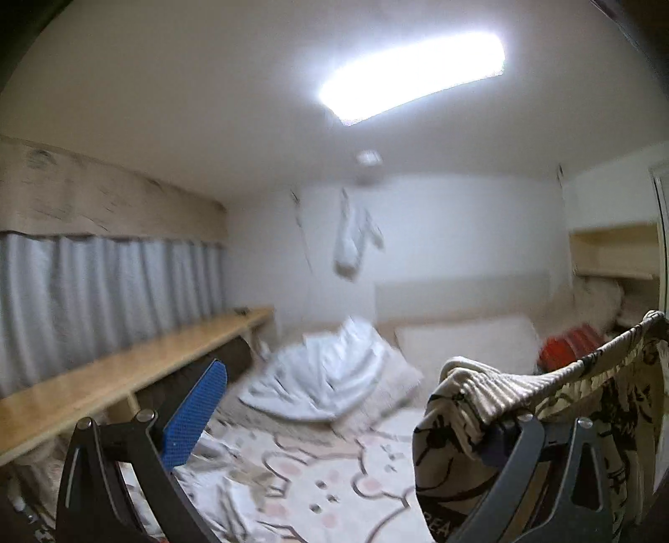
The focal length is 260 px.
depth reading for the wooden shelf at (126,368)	49.1 cm
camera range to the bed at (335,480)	52.3 cm
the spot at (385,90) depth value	51.5 cm
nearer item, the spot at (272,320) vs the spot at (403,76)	the spot at (403,76)
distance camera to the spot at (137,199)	74.6 cm
